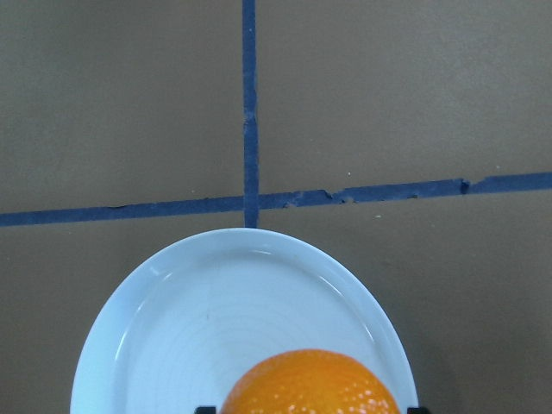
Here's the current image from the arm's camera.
Prompt: Find the depth of pixel column 207, row 310.
Response: about 24.0 centimetres

Prompt: How far does the orange at column 310, row 383 lie from the point of view of this shot?
Response: about 16.8 centimetres

Prompt: Tell me the distance between the plate at column 216, row 320 and the orange at column 310, row 383.
Response: about 8.6 centimetres

Prompt: What is the distance between the camera and the plate at column 216, row 320?
Response: about 23.7 centimetres

